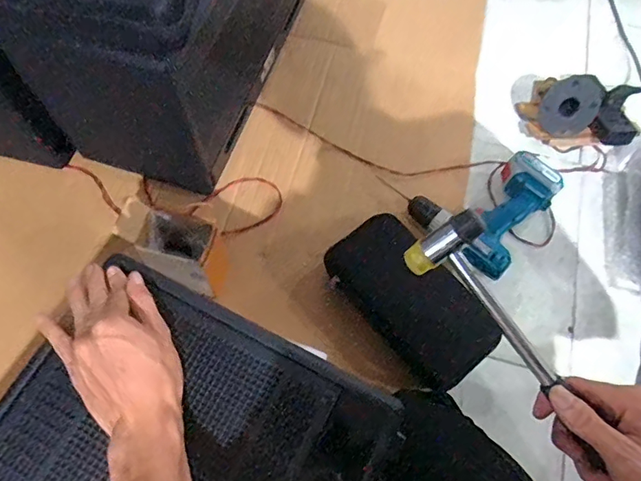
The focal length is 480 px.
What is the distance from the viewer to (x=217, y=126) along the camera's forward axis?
2.632 ft

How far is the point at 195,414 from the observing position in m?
0.396

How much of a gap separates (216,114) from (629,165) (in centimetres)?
70.4

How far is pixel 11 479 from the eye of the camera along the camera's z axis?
37.5 cm

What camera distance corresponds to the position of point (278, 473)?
38.4 cm

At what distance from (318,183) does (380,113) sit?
0.624 feet

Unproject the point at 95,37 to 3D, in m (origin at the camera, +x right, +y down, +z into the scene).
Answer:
(-0.322, -0.292, 0.689)

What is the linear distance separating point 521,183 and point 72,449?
0.708 meters

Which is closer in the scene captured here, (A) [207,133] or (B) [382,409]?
(B) [382,409]

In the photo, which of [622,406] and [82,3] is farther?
[82,3]

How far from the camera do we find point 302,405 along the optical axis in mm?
402

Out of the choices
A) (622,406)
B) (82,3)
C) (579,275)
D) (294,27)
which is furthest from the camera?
(294,27)

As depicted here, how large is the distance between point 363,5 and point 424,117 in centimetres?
28.2

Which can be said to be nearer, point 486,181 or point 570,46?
point 486,181

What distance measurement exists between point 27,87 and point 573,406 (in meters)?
0.793

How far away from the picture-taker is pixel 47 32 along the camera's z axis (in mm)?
673

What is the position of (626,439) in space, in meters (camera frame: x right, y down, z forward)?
(0.203, 0.132, 0.319)

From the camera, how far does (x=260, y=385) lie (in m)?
0.408

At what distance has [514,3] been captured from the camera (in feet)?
3.452

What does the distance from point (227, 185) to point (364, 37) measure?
0.416 meters

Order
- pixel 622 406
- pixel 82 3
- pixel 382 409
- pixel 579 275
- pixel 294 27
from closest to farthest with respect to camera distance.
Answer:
1. pixel 622 406
2. pixel 382 409
3. pixel 82 3
4. pixel 579 275
5. pixel 294 27

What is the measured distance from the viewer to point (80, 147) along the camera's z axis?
774 mm

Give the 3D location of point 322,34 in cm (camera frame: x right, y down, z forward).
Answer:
(0.3, -41.1, 95.9)
